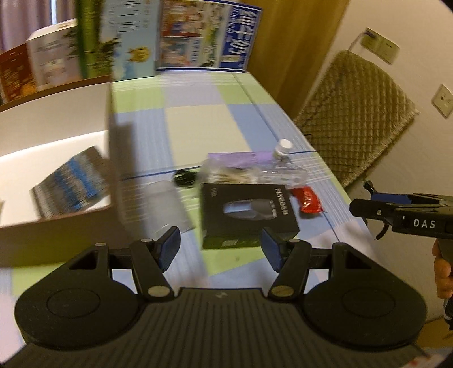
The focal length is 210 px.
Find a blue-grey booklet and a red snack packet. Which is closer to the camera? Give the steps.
Blue-grey booklet: at (73, 184), depth ≈ 25.1 cm
Red snack packet: at (307, 201), depth ≈ 31.0 cm
Comparison: 25.1 < 31.0
Closer: blue-grey booklet
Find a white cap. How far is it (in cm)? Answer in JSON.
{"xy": [283, 147], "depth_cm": 35.6}
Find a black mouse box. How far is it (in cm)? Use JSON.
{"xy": [246, 215], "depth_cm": 25.7}
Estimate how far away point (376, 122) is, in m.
0.592
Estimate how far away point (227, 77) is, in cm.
56.5
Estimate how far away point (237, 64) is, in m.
0.580
